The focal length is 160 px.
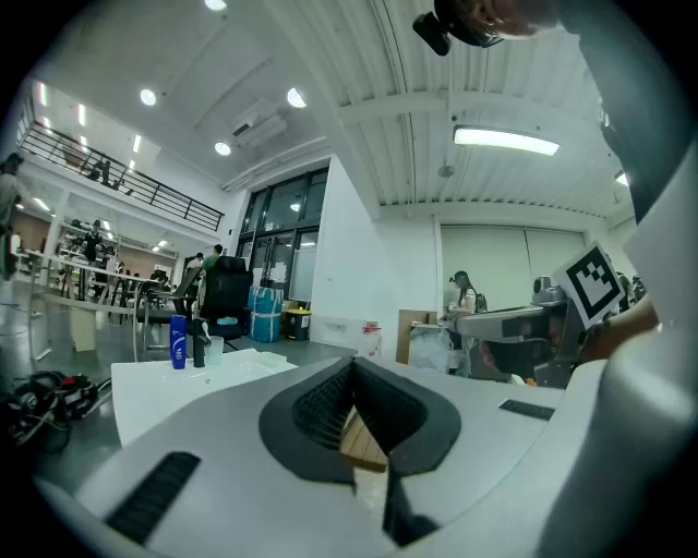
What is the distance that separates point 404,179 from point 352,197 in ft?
4.451

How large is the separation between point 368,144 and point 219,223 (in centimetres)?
600.9

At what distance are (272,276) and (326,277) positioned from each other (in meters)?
1.822

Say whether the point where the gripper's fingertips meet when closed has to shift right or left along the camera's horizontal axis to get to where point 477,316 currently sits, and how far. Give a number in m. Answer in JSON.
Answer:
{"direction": "right", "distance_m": 0.135}

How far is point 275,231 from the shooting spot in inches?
165.52

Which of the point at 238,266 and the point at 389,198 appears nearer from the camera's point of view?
the point at 238,266

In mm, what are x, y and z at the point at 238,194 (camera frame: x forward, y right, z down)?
(4983, -4117, -3057)

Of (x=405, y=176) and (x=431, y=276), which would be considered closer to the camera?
(x=405, y=176)

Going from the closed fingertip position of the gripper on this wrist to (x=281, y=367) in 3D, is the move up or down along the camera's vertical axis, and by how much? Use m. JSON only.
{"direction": "down", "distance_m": 0.308}

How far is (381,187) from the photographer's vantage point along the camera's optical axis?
2.461 m

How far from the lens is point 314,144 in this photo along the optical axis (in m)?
3.568

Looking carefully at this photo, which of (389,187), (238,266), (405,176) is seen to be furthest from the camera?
(389,187)

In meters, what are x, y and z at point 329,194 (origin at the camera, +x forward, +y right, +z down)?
(3.525, -0.474, -1.910)

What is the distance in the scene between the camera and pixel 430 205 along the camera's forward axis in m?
2.665

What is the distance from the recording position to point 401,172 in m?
2.056

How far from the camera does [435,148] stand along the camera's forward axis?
1.538 m

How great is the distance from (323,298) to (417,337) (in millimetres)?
1828

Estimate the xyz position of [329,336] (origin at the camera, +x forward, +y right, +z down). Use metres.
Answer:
(2.786, -0.363, 1.033)

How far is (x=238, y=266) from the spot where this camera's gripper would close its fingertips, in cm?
194.1

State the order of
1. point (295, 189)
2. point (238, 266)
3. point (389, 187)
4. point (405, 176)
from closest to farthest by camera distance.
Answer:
1. point (238, 266)
2. point (405, 176)
3. point (389, 187)
4. point (295, 189)

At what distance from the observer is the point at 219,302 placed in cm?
140.5

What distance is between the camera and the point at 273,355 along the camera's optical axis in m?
0.646

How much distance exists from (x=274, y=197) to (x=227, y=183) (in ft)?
6.927

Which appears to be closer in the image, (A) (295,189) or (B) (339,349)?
(B) (339,349)

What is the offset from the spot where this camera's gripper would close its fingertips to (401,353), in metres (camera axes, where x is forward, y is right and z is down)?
(2.336, 0.816, 1.172)

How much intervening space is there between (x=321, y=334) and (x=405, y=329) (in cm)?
145.5

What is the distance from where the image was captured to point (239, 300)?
151.4 centimetres
